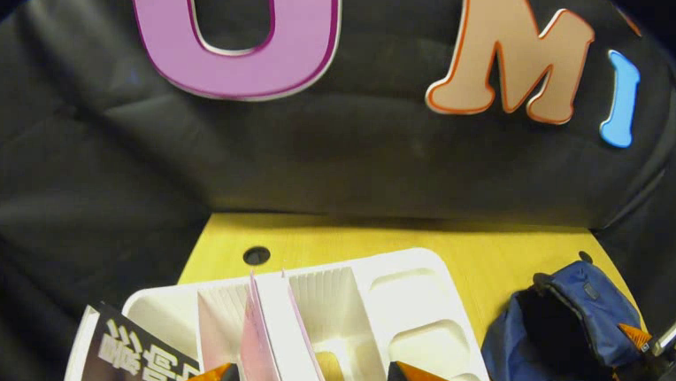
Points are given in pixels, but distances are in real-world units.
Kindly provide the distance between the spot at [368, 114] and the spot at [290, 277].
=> 25.8 cm
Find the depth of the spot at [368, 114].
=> 37.5 cm
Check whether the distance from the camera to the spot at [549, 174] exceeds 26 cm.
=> yes
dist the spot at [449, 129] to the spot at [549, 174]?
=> 29.7 cm
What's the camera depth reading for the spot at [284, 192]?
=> 51.8 cm
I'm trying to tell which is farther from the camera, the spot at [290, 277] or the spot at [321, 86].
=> the spot at [321, 86]
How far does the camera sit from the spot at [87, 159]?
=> 34.8 cm
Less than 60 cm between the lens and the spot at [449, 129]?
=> yes
